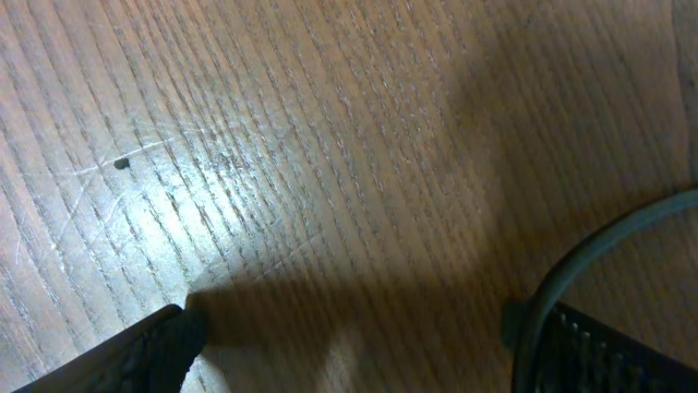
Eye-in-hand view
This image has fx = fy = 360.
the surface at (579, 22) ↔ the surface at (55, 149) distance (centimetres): 14.3
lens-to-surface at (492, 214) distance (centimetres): 9.5
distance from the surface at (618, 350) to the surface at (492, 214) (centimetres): 4.1
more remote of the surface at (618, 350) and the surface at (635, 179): surface at (635, 179)
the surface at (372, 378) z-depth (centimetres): 9.8
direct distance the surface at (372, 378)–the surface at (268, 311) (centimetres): 3.4
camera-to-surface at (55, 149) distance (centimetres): 9.4
